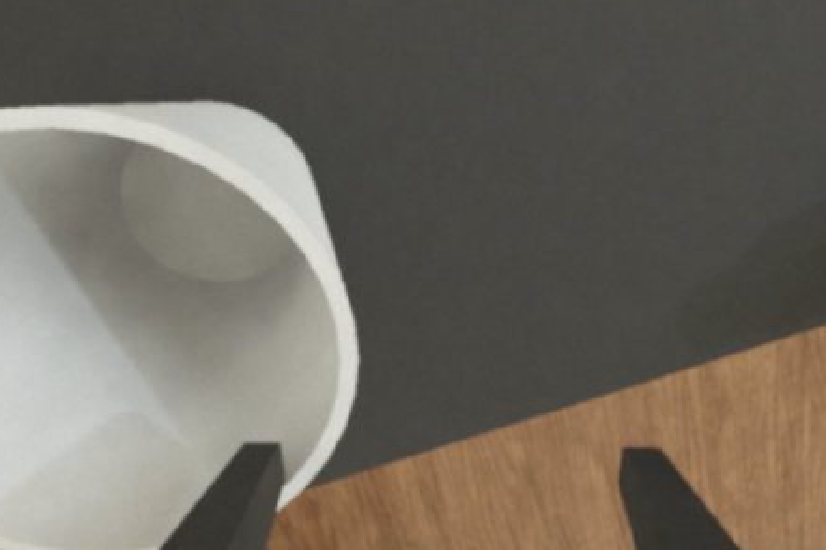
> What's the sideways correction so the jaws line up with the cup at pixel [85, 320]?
Left: 9.5 cm.
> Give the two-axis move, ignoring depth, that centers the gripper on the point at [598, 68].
Right: 4.8 cm, up: 5.9 cm.
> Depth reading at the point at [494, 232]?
20.3 cm.
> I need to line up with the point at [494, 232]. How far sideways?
Right: 1.5 cm.
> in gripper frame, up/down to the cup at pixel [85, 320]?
Up: 0.3 cm.
